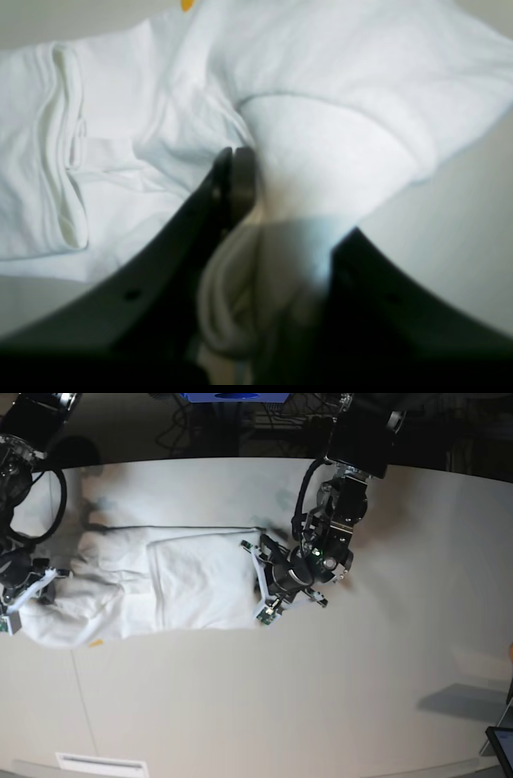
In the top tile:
What's the camera depth reading for the point at <503, 284>? Answer: approx. 21.3 cm
What's the distance to the point at <104, 122> from the camera position? Answer: approx. 21.1 cm
i need the depth for the point at <510, 218> Answer: approx. 21.2 cm
Camera-wise, the point at <138, 307> or the point at <463, 239>, which is closer? Answer: the point at <138, 307>
